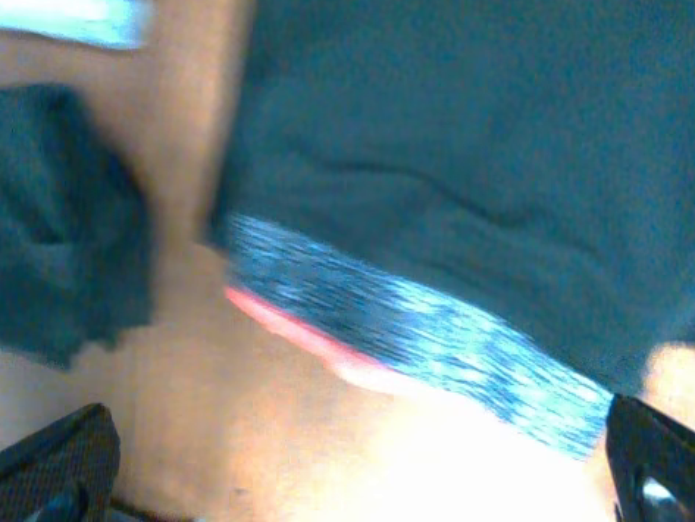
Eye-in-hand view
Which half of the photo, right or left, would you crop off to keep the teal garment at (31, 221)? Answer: Right.
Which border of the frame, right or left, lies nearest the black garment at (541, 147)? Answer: Right.
